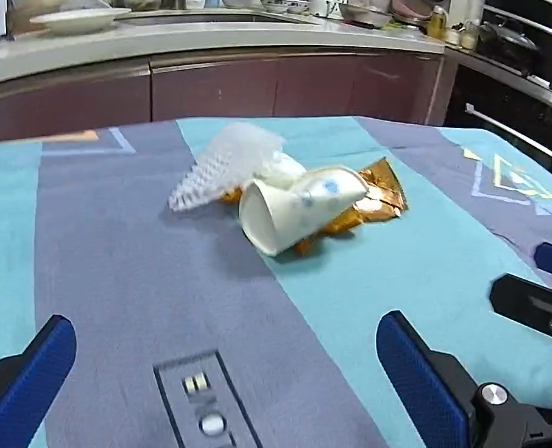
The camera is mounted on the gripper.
**Question:** Does the tipped white paper cup located at (x=298, y=208) sit beyond the 60 centimeters mark from the camera? (yes/no)
**Answer:** No

**Question:** From the camera, how far is the counter located at (x=100, y=47), in centimeters? Use a full sentence.
**Answer:** The counter located at (x=100, y=47) has a depth from the camera of 55.7 centimeters.

**Question:** Depth to pixel (x=399, y=89), please. Answer in centimeters. Use a full sentence.
**Answer:** In this image, the depth of pixel (x=399, y=89) is roughly 137.4 centimeters.

**Question:** How far does pixel (x=160, y=22) lie from the point of view of this shot, in centimeters? Use a full sentence.
**Answer:** The distance between the lens and pixel (x=160, y=22) is 88.8 centimeters.

**Question:** what's the real distance the counter located at (x=100, y=47) to the tipped white paper cup located at (x=298, y=208)
Answer in centimeters. Use a full sentence.
**Answer:** Taking depth into account, the counter located at (x=100, y=47) and the tipped white paper cup located at (x=298, y=208) are 53.3 centimeters apart.

**Question:** Work out which of pixel (x=12, y=110) and pixel (x=540, y=267) is closer to the camera. Use a full sentence.
**Answer:** Looking at pixel (x=12, y=110) and pixel (x=540, y=267), the camera sits closer to pixel (x=540, y=267).

**Question:** Of pixel (x=163, y=283) and pixel (x=206, y=420), which lies nearer to the camera? Use a full sentence.
**Answer:** Looking at pixel (x=163, y=283) and pixel (x=206, y=420), the camera sits closer to pixel (x=206, y=420).

**Question:** what depth is pixel (x=512, y=246) at
Answer in centimeters. Use a full sentence.
**Answer:** The camera is separated from pixel (x=512, y=246) by 35.0 centimeters.

